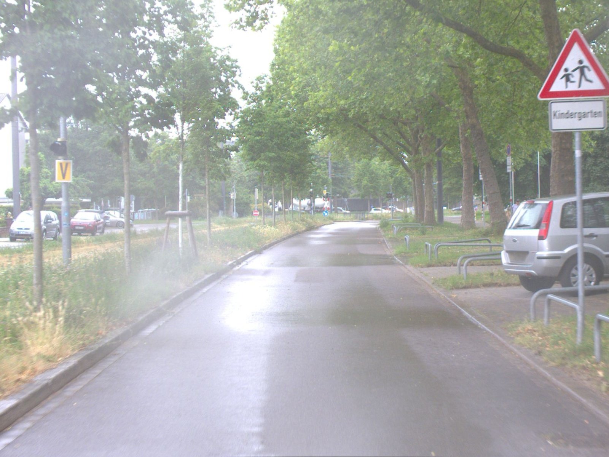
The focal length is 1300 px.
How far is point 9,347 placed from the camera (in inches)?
496

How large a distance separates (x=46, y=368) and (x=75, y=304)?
342 centimetres

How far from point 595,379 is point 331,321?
20.1 feet

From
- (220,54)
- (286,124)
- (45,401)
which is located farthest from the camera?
(286,124)

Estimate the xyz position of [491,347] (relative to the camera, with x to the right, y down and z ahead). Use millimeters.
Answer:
(2038, 1286, 14149)

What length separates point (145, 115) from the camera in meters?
22.3

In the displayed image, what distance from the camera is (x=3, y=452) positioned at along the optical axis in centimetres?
808

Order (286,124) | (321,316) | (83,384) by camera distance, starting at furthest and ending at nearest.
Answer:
1. (286,124)
2. (321,316)
3. (83,384)

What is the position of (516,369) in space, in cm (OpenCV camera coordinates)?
(203, 134, 1244)

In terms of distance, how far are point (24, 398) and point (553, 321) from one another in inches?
287

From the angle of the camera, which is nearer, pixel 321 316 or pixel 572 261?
pixel 321 316

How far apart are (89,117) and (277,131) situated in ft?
142

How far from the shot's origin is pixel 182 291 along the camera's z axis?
19.5m

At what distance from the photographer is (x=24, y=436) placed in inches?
346

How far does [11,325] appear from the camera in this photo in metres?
12.8

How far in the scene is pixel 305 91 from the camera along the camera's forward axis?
222ft

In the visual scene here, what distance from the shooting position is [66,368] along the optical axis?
11.4 meters

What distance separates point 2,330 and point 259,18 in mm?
19195

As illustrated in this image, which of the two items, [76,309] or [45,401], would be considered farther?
[76,309]

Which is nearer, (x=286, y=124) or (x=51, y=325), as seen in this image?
(x=51, y=325)

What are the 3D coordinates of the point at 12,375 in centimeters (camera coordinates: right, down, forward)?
(-237, 119, 1063)

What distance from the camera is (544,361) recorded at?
43.8 ft

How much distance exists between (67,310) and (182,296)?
5220mm
